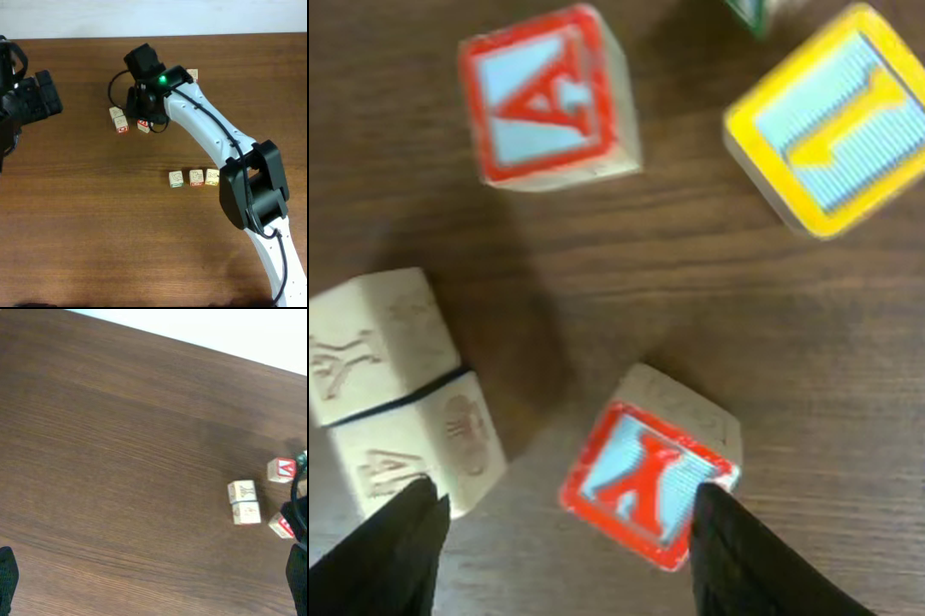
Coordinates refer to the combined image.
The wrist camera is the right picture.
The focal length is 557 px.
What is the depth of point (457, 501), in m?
0.134
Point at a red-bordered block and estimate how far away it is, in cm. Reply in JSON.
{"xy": [644, 466], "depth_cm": 11.7}
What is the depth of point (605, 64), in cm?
10.8
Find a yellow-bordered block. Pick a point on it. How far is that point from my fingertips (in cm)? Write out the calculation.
Where the fingertips would meet: pixel (561, 510), depth ≈ 9.5 cm
Yellow-bordered block: pixel (846, 118), depth ≈ 9.7 cm
Forward = object depth - fingertip depth = 9.7 - 9.5 = 0.2 cm
Right of the fingertips ≈ 5.0 cm
Down from the fingertips ≈ -6.8 cm
Total distance = √(forward² + right² + down²) = √(0.2² + 5.0² + (-6.8)²) = 8.4 cm
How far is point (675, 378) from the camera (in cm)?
14.4
